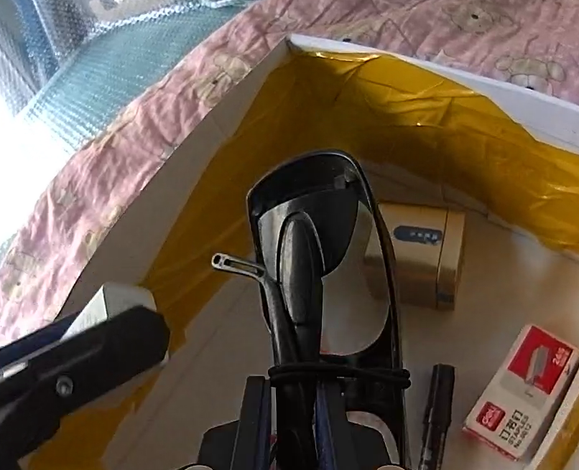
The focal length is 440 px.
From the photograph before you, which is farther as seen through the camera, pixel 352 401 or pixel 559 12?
pixel 559 12

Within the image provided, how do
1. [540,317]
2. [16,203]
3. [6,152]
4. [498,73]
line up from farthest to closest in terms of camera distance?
[6,152]
[16,203]
[498,73]
[540,317]

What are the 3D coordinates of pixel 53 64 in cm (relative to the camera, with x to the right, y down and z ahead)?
(-46.0, -34.6, 74.2)

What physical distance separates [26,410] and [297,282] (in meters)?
0.08

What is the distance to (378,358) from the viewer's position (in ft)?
0.41

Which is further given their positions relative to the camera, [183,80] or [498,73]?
[183,80]

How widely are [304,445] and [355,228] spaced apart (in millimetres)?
67

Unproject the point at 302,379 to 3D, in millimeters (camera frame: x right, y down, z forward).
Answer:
(3, 38, 114)

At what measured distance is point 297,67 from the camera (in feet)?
0.85

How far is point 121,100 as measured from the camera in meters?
0.54

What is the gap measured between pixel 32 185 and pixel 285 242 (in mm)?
510

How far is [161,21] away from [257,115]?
1.644 ft

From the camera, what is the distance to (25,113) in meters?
0.65

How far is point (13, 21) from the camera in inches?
27.60

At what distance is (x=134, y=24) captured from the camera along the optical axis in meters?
0.67

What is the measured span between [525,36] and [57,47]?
0.83 meters

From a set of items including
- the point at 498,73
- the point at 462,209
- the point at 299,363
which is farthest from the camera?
the point at 498,73

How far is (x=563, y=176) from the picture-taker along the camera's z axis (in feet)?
0.65

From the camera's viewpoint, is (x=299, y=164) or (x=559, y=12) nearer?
(x=299, y=164)

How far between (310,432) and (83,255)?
1.146 feet

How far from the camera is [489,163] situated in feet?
0.76

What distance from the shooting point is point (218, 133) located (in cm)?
24.2

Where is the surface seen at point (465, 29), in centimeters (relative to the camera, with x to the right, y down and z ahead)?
(16.7, -20.0, 37.0)
